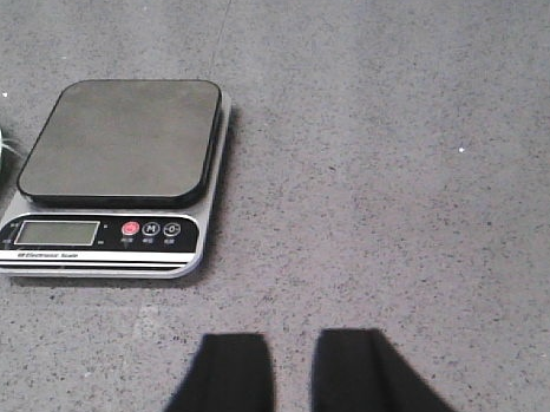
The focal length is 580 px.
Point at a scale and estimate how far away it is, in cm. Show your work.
Location: (113, 197)
Edge pixels: (18, 177), (216, 179)
Size in the image = sqrt((216 - 18)^2 + (179 - 177)^2) = 198 px
Physical size: about 14.3 cm
Depth = focal length * physical size / size in the image = 580 * 14.3 / 198 = 41.9 cm
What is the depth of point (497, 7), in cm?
63.2
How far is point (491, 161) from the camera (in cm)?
46.7
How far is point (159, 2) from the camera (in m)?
0.68
